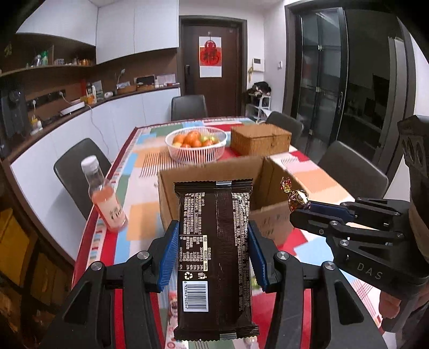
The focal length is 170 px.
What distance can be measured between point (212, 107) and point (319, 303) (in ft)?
8.68

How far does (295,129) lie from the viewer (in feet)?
2.65

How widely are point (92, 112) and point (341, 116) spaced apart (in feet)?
7.59

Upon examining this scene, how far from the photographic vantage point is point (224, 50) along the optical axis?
1869 millimetres

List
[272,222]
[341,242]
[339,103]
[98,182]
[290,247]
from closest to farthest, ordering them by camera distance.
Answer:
[341,242]
[272,222]
[98,182]
[290,247]
[339,103]

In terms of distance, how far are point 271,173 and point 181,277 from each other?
11.64 inches

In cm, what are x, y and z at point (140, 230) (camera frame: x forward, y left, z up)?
(36.8, 17.9, -11.8)

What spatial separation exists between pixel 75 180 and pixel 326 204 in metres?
0.90

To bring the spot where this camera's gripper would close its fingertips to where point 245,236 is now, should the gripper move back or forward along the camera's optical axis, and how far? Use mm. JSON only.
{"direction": "back", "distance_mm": 23}

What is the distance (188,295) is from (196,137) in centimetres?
65.4

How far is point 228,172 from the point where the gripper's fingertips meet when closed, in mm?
224

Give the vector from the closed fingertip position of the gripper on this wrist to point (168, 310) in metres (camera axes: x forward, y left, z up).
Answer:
(0.086, 0.077, -0.189)

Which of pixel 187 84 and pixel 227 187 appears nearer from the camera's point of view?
pixel 227 187

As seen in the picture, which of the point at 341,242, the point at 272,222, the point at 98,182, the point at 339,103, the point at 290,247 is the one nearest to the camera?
the point at 341,242

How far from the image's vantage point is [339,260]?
0.08 m

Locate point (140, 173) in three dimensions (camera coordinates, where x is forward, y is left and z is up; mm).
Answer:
(571, 270, 34)

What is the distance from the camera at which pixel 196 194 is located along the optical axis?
0.12 metres

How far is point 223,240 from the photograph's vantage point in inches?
4.21

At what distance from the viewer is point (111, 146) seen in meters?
1.64

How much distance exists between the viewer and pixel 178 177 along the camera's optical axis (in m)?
0.32

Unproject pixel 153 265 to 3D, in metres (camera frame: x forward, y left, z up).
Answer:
(0.072, 0.030, -0.041)

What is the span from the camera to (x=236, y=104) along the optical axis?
2.40m

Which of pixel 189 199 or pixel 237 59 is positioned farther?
pixel 237 59

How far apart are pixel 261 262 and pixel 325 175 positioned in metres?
0.64

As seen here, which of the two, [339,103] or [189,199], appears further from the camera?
[339,103]

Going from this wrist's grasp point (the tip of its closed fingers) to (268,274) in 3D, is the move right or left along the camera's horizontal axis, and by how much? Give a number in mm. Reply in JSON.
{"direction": "right", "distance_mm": 27}

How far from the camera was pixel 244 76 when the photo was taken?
6.612 ft
